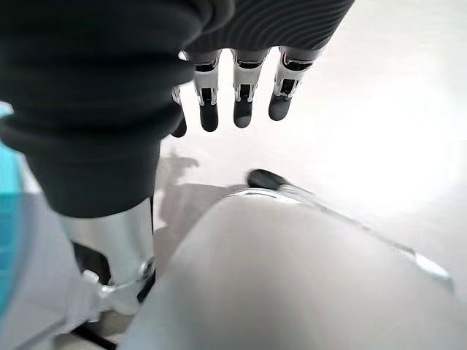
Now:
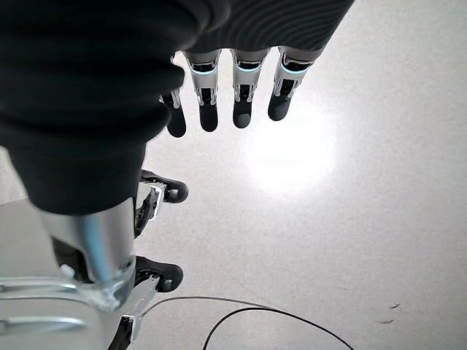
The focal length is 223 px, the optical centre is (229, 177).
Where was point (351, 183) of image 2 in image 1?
out of view
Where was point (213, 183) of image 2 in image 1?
[352, 195]
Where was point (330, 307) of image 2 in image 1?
out of view
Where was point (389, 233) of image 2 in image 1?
out of view
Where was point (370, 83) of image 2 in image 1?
out of view
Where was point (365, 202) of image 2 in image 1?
out of view
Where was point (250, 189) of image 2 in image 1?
[396, 207]
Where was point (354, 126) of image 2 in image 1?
out of view
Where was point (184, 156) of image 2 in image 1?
[324, 164]
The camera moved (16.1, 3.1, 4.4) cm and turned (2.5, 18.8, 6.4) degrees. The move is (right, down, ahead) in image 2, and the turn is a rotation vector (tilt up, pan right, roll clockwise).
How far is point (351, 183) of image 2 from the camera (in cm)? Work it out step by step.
In image 1: out of view, so can't triangulate
Estimated depth ≈ 62.2 cm
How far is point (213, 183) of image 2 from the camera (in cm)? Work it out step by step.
In image 1: (352, 195)
Lens distortion: small
Corrected for the turn = (352, 195) rotated by (-2.5, -18.8, -6.4) degrees = (271, 194)
Disparity in x = 271 - 213 = 58 px
Pixels from centre = 271 - 229 = 42 px
Depth = (focal length * move right - pixels from centre * move ahead) / disparity = (223 * 16.1 - 42 * 4.4) / 58 = (3590.3 - 184.8) / 58 = 3405.5 / 58 = 58.7 cm
